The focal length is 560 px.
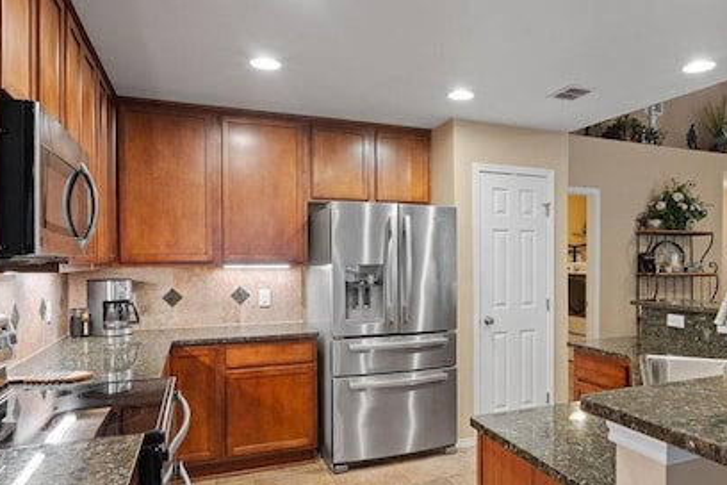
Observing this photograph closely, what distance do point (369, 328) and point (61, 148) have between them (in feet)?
7.59

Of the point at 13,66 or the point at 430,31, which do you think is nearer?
the point at 13,66

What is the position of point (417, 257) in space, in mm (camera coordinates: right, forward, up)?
(382, 3770, -102)

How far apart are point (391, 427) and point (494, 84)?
7.46ft

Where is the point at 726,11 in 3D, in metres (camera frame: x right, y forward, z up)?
(1.44, 2.04, 0.92)

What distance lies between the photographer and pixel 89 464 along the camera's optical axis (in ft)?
4.68

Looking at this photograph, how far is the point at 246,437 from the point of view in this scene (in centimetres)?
364

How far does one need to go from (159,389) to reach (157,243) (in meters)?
1.76

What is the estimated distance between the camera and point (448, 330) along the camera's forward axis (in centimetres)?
384

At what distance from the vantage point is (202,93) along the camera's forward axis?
3567mm

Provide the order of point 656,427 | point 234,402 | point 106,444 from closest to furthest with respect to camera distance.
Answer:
point 656,427, point 106,444, point 234,402

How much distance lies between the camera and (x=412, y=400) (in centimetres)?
375

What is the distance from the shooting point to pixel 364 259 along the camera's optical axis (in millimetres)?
3662

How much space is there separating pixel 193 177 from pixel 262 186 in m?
0.44

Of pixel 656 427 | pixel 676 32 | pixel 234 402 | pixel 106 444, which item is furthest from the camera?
pixel 234 402

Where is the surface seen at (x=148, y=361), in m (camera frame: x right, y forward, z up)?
(-0.99, 2.76, -0.56)

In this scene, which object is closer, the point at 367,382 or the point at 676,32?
the point at 676,32

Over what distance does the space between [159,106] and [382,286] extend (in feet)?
6.04

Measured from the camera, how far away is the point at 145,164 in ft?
12.3

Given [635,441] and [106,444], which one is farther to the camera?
[106,444]

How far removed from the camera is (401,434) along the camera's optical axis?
12.2 feet

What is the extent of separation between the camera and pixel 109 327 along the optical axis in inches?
137

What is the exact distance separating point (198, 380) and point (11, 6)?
8.05ft
